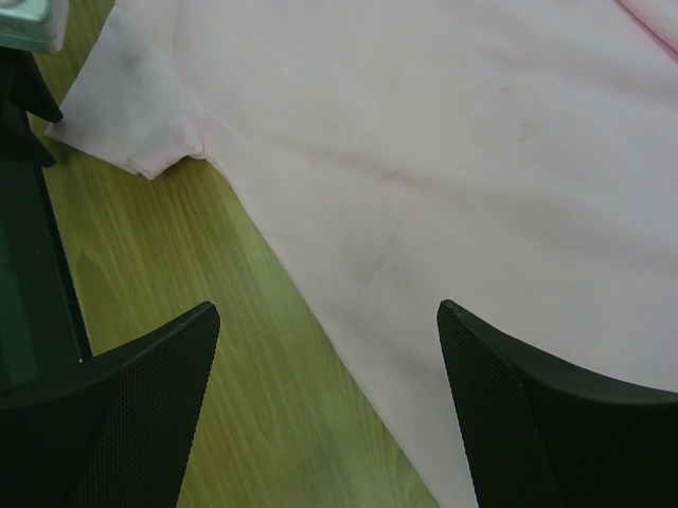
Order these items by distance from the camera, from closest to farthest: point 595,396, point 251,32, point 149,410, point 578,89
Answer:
point 595,396 < point 149,410 < point 578,89 < point 251,32

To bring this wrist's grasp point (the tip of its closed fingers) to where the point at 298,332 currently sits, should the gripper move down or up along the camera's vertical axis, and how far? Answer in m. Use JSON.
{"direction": "down", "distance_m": 0.033}

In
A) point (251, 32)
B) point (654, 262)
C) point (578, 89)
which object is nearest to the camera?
point (654, 262)

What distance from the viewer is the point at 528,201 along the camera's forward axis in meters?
0.27

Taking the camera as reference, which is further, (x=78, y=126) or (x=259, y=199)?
(x=78, y=126)

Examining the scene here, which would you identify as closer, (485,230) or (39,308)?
(485,230)

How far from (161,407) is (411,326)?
18.9 cm

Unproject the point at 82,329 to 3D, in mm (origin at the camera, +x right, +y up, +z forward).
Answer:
(-204, -58, 323)

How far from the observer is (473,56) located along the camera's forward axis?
290 millimetres

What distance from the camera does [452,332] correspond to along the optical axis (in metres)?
0.13

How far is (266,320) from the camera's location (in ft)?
0.96

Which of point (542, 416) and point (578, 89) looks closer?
point (542, 416)

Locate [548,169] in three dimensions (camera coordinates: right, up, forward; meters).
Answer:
(0.133, 0.056, 0.266)

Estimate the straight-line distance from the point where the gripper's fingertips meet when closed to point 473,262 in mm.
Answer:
149

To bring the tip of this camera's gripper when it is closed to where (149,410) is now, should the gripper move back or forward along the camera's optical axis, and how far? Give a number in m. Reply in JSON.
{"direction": "back", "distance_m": 0.050}

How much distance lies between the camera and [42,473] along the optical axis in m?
0.07

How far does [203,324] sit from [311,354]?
0.506ft

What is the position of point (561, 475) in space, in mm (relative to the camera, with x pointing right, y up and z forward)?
(36, -36, 67)

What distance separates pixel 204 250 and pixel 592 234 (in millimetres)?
263

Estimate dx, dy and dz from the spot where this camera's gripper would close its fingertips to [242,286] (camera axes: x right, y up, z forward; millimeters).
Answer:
(-66, -2, 151)

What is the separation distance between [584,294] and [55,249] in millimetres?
396

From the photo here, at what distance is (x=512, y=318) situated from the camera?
0.26m

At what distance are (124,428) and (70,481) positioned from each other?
0.02 meters

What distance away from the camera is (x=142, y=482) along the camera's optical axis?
9.5 centimetres

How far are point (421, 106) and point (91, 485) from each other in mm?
280

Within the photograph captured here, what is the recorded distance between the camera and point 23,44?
215mm

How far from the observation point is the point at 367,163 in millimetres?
294
